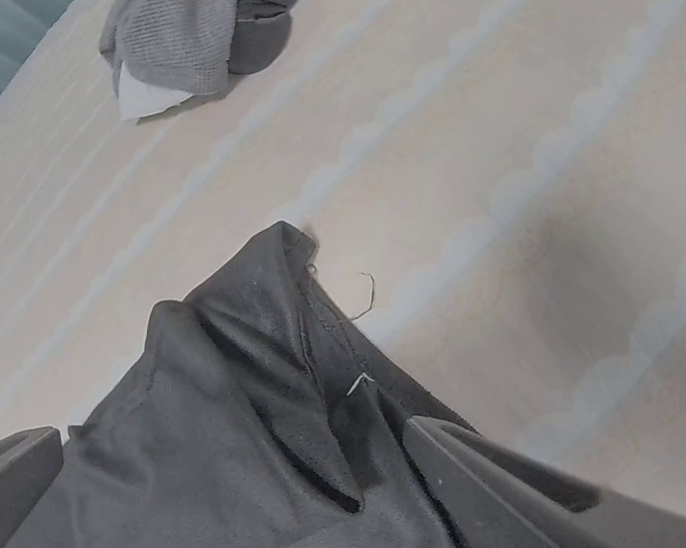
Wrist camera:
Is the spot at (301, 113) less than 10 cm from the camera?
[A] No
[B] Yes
A
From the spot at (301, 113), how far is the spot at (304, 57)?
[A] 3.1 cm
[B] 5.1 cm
B
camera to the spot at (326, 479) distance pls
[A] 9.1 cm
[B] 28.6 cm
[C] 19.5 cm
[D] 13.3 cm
D
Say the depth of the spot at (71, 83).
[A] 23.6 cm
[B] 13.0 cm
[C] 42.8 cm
C
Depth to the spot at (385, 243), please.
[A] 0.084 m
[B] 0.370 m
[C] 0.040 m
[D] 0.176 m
D
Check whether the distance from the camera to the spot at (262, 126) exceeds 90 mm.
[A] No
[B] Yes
B
